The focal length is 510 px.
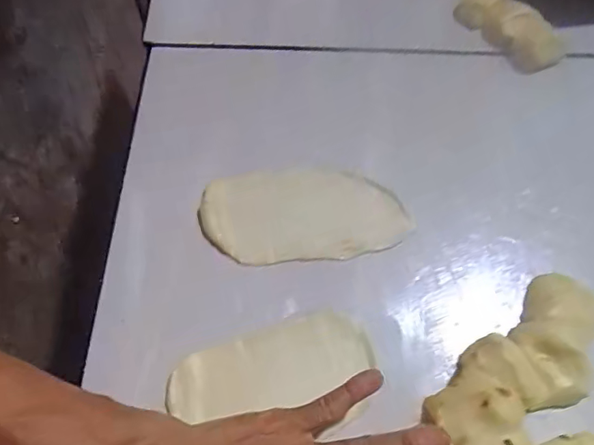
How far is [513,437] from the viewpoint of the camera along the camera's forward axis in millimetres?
309

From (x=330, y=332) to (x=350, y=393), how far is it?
0.063m

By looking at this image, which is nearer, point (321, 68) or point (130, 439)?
point (130, 439)

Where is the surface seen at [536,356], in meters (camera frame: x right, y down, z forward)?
(0.161, 0.090, 0.338)

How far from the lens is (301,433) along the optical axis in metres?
0.295

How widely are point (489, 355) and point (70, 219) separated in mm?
957

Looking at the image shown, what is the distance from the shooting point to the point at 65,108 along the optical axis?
1.123 m

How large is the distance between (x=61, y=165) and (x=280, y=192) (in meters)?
0.753

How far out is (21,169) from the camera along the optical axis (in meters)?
0.886

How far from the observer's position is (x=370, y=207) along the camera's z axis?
39.7cm

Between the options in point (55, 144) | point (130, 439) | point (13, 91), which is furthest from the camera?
point (55, 144)

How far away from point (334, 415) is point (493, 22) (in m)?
0.393

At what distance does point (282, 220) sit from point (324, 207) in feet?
0.115

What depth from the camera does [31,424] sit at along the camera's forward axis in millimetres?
250

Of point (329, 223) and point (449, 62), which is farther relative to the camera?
point (449, 62)

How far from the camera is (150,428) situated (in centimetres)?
26.6

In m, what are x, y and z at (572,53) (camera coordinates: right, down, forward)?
(0.263, -0.161, 0.483)

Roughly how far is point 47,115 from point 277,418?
2.717ft

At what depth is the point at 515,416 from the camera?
0.313 meters

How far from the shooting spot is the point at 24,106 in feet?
2.928

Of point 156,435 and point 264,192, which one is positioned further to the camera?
point 264,192

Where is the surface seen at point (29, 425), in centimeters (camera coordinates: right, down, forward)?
(-13.2, 10.0, 25.0)

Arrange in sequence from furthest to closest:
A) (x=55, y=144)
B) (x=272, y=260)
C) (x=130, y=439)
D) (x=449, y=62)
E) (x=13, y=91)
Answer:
(x=55, y=144)
(x=13, y=91)
(x=449, y=62)
(x=272, y=260)
(x=130, y=439)
